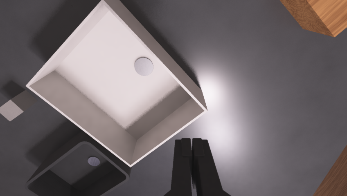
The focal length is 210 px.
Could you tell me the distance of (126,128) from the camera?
312 mm

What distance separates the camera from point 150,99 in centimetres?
29.1

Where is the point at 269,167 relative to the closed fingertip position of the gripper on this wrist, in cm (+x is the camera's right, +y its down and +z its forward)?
(14.5, 7.6, 20.6)

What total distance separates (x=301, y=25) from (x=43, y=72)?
0.294 metres

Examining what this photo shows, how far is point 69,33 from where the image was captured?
0.840 feet

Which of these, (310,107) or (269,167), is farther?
(269,167)

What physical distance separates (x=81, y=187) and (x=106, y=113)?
0.161m

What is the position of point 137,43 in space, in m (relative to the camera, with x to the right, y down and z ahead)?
(-0.044, -0.067, 0.257)

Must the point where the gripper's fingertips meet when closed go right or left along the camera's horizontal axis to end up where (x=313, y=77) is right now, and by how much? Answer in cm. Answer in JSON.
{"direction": "right", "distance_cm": 17.2}

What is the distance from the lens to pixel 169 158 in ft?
1.115

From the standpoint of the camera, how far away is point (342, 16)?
0.637 ft

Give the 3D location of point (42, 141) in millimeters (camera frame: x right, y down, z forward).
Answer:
(-202, 67, 326)

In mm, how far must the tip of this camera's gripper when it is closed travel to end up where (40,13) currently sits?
238

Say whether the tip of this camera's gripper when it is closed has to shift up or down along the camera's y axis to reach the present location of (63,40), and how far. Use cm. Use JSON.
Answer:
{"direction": "up", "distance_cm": 10.8}

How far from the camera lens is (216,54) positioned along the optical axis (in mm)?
266

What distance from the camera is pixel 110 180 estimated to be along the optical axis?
0.325 meters

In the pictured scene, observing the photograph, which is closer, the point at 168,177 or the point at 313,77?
the point at 313,77

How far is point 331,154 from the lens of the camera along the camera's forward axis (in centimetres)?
33.5

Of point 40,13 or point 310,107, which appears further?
point 310,107

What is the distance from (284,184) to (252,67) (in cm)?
22.6

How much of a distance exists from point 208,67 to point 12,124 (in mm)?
296

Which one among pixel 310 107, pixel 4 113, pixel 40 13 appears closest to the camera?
pixel 40 13

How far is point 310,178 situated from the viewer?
0.358m

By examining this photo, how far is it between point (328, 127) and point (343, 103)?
4.2 centimetres

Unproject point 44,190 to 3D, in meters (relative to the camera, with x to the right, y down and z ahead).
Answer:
(-0.196, 0.140, 0.321)

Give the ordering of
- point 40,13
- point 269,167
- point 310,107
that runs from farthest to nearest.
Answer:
point 269,167 → point 310,107 → point 40,13
